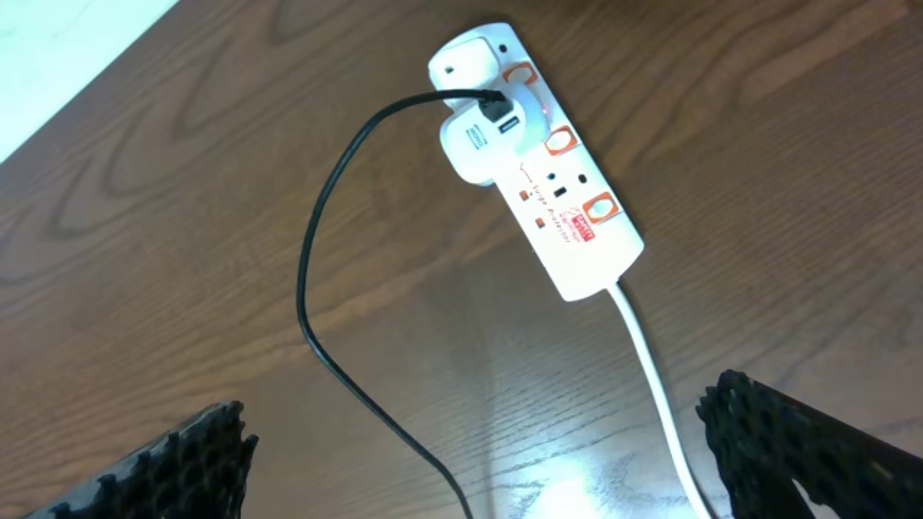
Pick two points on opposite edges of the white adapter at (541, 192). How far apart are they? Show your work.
Real span ≈ 20.6 cm
Edges: (448, 42), (602, 289)
Span in the image = √((602 − 448)² + (289 − 42)²) = 291 px
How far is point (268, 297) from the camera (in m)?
0.420
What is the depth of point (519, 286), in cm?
35.6
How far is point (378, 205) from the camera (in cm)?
38.6
